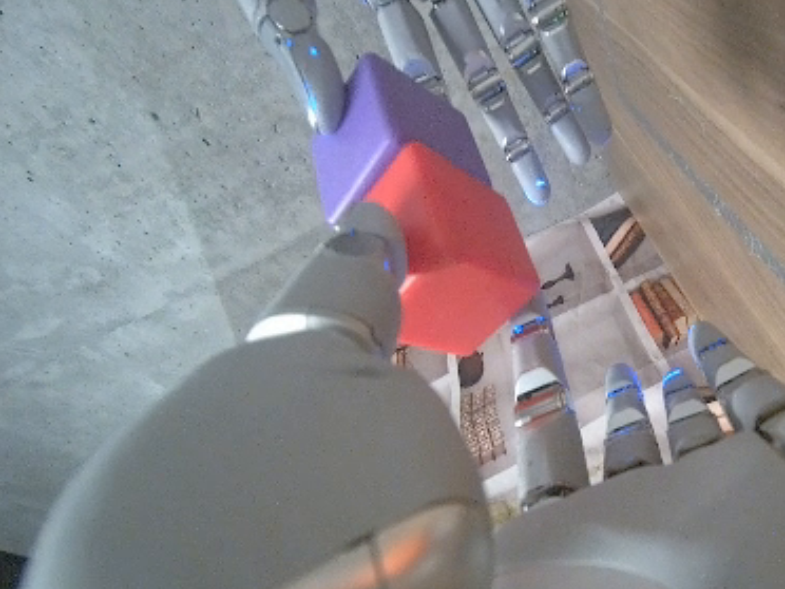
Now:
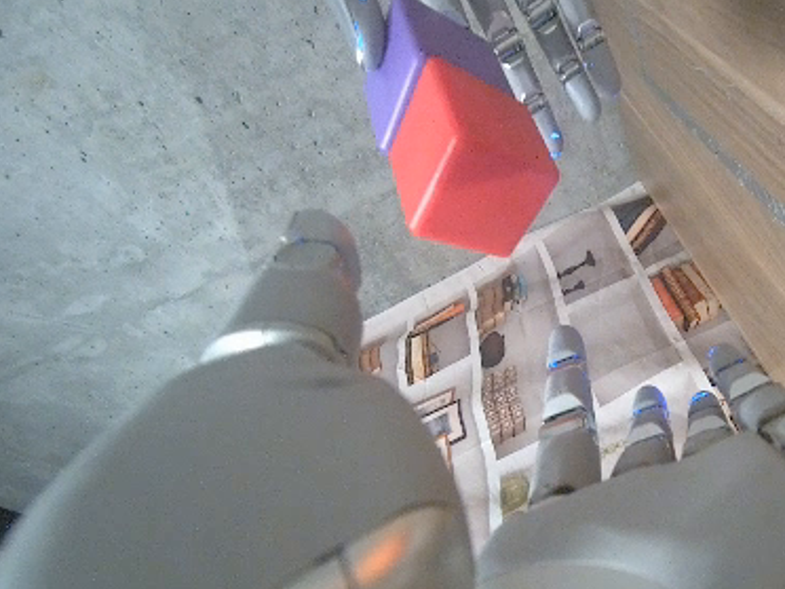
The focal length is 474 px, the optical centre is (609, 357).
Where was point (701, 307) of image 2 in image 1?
[681, 323]
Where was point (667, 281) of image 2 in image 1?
[647, 296]
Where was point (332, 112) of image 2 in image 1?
[298, 128]
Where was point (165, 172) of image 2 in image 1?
[121, 190]
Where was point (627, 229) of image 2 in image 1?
[606, 241]
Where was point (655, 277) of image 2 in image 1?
[634, 292]
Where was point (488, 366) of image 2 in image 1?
[466, 385]
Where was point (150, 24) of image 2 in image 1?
[99, 38]
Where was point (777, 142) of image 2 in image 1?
[752, 179]
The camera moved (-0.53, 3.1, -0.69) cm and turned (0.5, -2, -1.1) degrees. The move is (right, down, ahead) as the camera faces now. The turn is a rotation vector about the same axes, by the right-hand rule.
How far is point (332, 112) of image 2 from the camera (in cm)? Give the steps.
In image 1: (298, 128)
Lens distortion: small, but non-square pixels can throw off triangulation
Depth by eye ~ 75.1 cm
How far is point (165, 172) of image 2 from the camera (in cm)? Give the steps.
In image 1: (121, 190)
Lens distortion: small, but non-square pixels can throw off triangulation
Depth by eye ~ 75.1 cm
